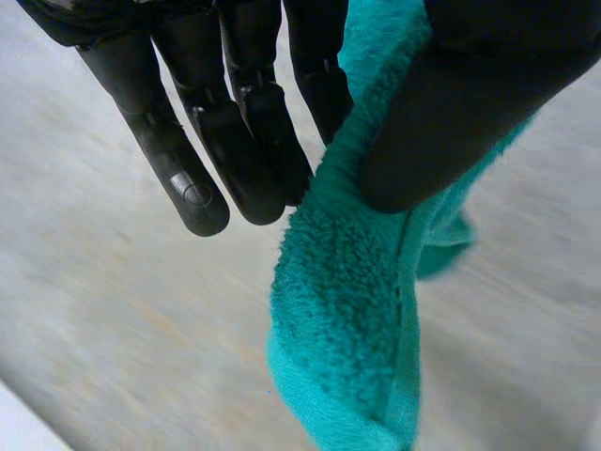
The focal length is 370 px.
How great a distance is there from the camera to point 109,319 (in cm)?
59.9

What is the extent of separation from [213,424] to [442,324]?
1.211 feet

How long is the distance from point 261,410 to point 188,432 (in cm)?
11.6

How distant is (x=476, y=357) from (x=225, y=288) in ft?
1.270

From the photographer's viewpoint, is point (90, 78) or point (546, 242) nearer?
point (546, 242)

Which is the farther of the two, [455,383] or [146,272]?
[146,272]

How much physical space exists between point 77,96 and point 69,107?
0.027 m

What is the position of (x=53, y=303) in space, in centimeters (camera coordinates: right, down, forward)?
(-41.6, 12.7, 61.5)

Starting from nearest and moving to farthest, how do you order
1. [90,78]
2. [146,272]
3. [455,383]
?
[455,383] < [146,272] < [90,78]

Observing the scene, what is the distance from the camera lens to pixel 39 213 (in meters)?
0.659

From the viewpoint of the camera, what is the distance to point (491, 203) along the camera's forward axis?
0.574 m

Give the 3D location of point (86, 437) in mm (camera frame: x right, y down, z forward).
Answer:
(-328, 319, 558)

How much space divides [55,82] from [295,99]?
1.592 feet

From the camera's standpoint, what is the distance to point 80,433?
0.560 m

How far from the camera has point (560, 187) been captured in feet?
1.859

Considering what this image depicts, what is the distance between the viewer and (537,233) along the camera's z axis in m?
0.554

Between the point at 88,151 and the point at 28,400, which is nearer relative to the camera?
the point at 28,400

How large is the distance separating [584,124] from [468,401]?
47.1 cm

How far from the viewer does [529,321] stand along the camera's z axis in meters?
0.525

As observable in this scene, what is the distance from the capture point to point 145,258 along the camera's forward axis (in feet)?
2.025

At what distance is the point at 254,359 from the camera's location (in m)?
0.559

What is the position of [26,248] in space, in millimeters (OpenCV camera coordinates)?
(-485, 35, 645)

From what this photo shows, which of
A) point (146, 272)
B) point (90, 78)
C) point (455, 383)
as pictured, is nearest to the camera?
point (455, 383)
